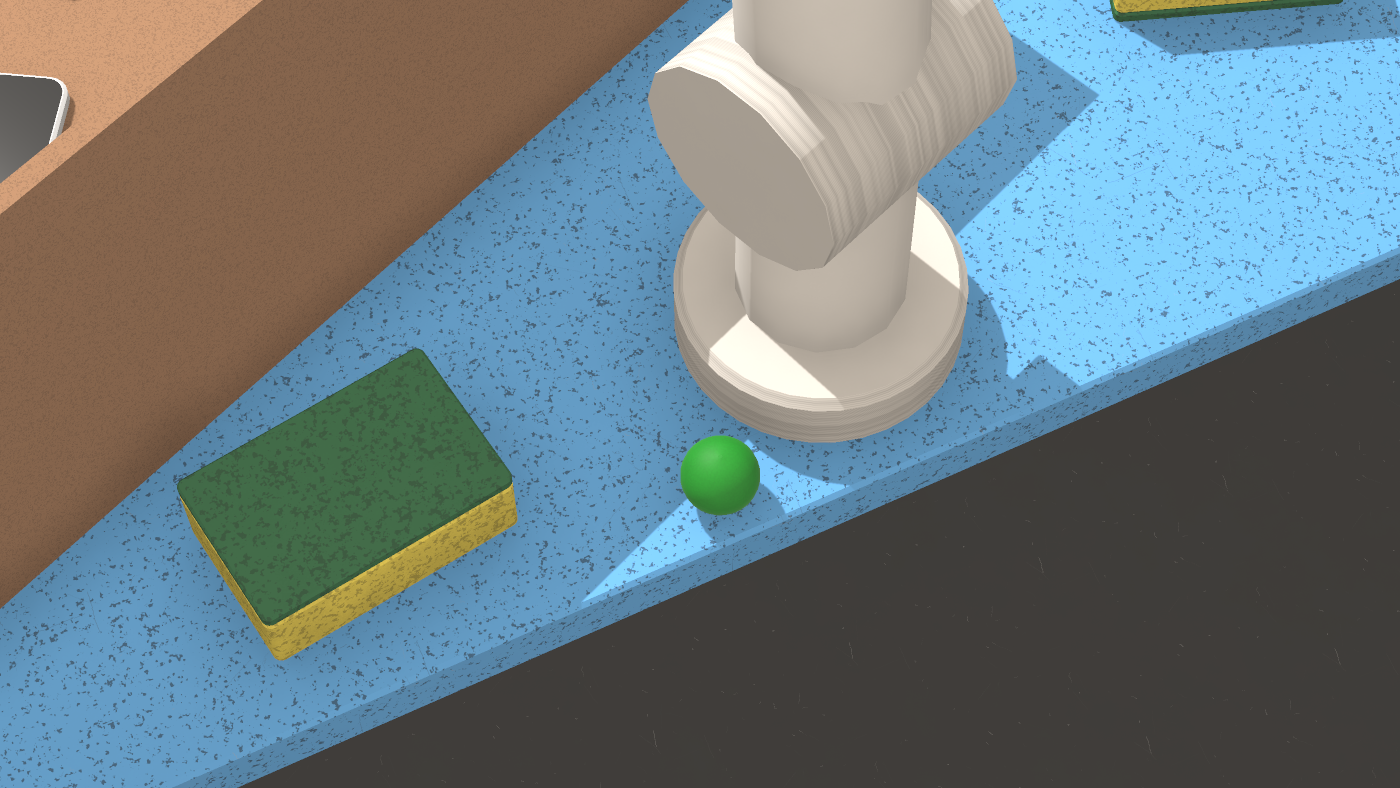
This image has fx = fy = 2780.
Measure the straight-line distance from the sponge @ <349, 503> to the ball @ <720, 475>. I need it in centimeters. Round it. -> 15 cm
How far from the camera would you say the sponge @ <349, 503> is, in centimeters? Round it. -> 111 cm
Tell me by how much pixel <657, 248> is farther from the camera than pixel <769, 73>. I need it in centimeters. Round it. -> 22 cm
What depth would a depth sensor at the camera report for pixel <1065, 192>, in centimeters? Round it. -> 123 cm
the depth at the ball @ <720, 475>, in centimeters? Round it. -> 112 cm
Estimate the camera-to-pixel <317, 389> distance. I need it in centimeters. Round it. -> 118 cm
